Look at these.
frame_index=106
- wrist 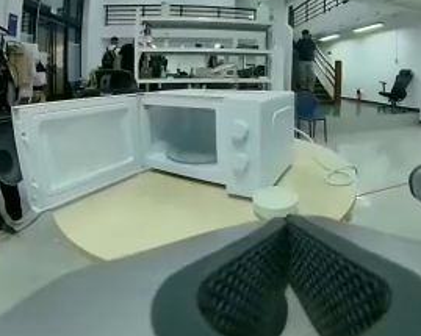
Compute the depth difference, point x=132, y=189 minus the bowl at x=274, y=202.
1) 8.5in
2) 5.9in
1) 8.5in
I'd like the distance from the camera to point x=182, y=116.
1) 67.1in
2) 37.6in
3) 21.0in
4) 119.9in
2) 37.6in
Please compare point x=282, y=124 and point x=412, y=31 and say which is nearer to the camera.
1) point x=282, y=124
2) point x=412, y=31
1) point x=282, y=124
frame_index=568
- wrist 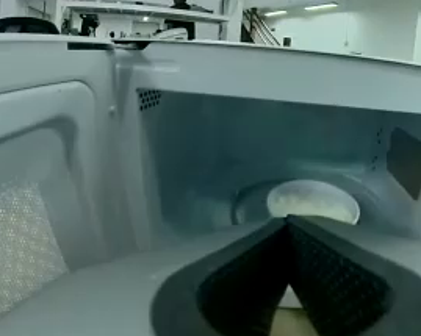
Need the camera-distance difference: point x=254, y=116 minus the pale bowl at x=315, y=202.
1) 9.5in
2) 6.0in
2) 6.0in
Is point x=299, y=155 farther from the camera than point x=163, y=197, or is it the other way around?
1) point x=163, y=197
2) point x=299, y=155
2) point x=299, y=155
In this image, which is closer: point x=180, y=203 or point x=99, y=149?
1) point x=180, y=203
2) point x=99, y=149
2) point x=99, y=149
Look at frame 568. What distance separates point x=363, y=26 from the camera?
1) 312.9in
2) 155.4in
2) 155.4in
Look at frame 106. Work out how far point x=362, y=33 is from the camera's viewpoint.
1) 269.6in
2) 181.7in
2) 181.7in
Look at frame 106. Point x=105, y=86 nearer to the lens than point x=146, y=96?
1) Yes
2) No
2) No
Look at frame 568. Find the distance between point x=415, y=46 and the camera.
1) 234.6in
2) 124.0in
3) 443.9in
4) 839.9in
2) 124.0in
